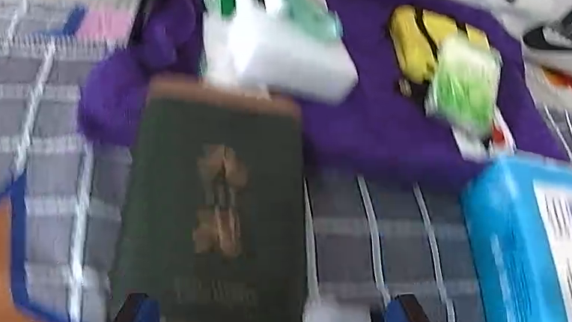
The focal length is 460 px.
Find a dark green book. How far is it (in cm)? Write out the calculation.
Location: (214, 220)
Opposite edges: (123, 205), (305, 233)
Size in pixels = √((305 − 123)² + (233 − 205)²) = 184 px
Physical size ≈ 7.7 cm
Depth = focal length × physical size ÷ size in pixels = 460 × 7.7 ÷ 184 = 19.2 cm
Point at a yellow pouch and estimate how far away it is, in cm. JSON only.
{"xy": [420, 33], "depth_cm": 36.4}
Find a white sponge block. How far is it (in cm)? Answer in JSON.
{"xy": [289, 55], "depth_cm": 27.9}
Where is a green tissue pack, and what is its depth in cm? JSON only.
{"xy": [465, 81], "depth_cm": 32.7}
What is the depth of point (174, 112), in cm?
20.9
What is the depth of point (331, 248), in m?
0.266
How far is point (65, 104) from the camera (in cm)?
26.3
